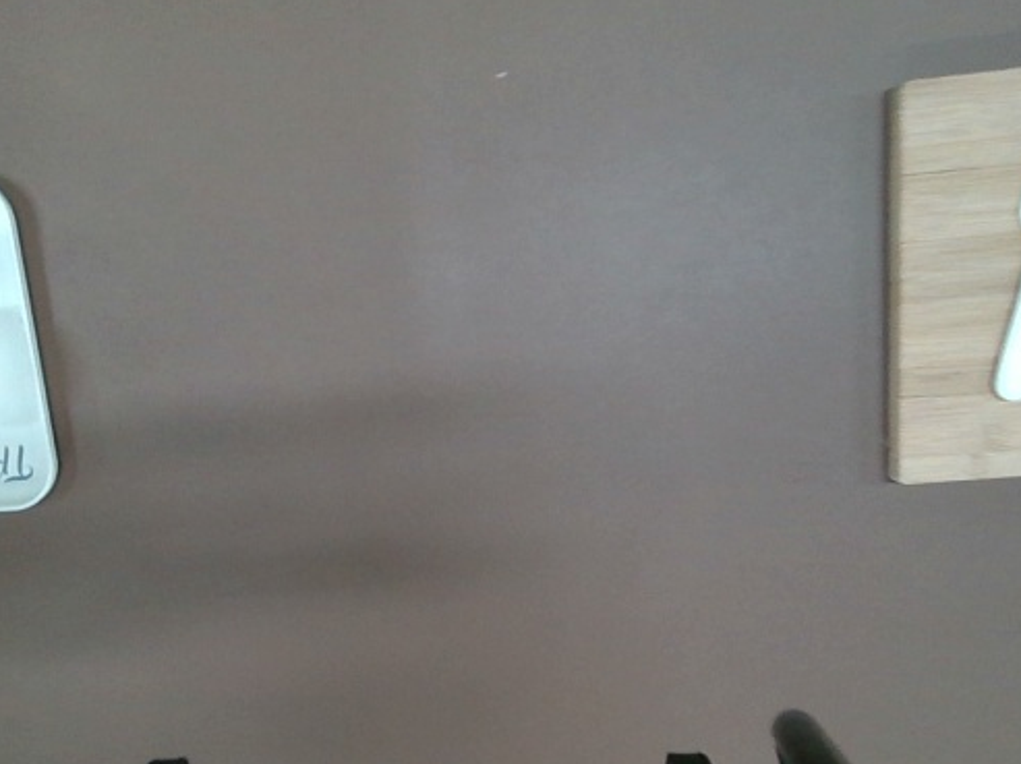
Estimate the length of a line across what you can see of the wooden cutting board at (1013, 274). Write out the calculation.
Real size ~ 23.8 cm
Edge pixels: (1013, 69), (1013, 475)
Apparent size = 475 - 69 = 406 px
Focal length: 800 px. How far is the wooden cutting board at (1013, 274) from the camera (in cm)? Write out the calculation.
Distance from the camera = focal length * real size / apparent size = 800 * 23.8 / 406 = 46.9 cm
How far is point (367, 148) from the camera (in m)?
0.493
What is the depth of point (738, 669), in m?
0.544
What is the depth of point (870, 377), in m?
0.502
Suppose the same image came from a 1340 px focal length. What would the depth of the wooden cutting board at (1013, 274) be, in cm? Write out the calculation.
Distance from the camera = focal length * real size / apparent size = 1340 * 23.8 / 406 = 78.6 cm
